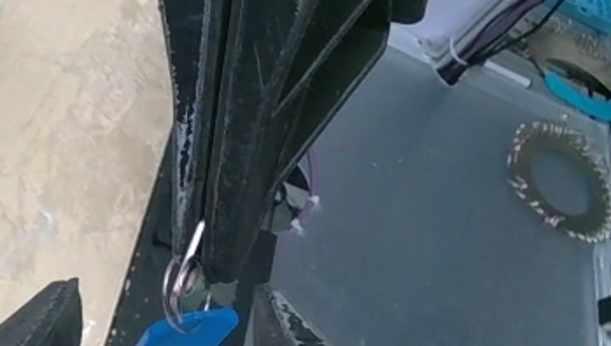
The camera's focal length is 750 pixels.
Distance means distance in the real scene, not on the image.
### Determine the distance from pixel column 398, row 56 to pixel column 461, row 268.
267 millimetres

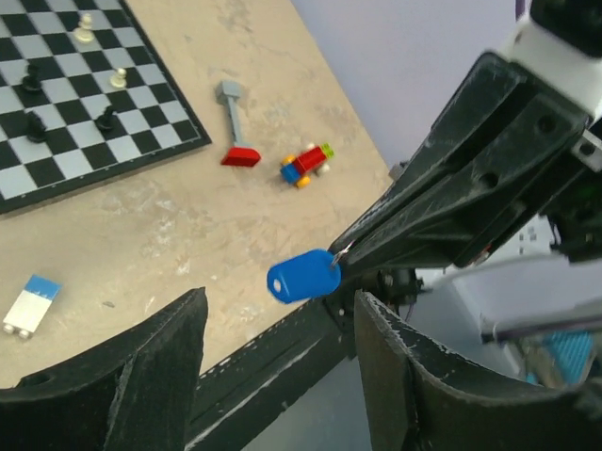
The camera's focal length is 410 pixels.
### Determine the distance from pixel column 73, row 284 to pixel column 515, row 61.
517 millimetres

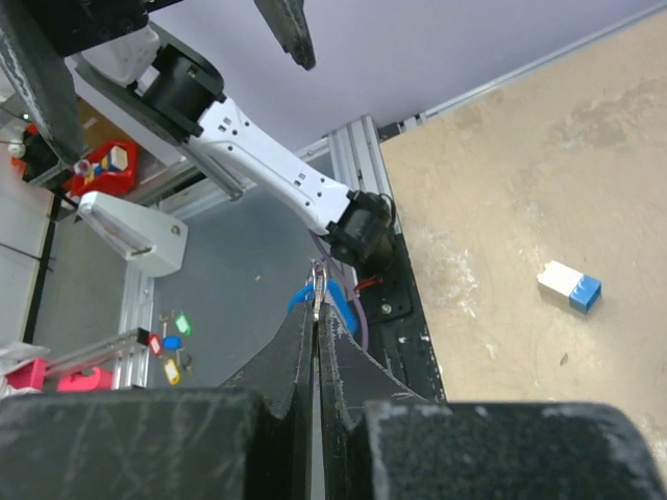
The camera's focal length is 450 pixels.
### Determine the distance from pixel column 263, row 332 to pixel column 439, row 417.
707 millimetres

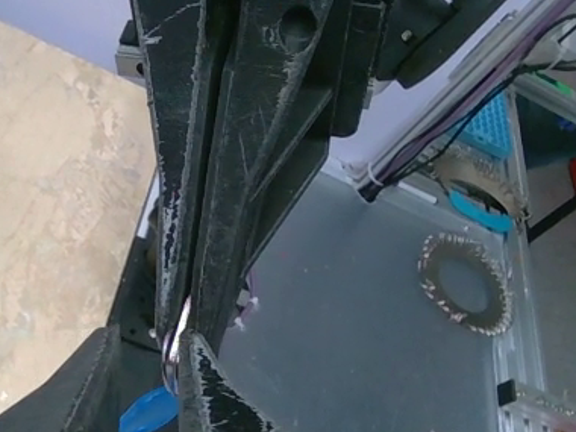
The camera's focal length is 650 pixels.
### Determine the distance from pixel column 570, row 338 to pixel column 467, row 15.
2237 millimetres

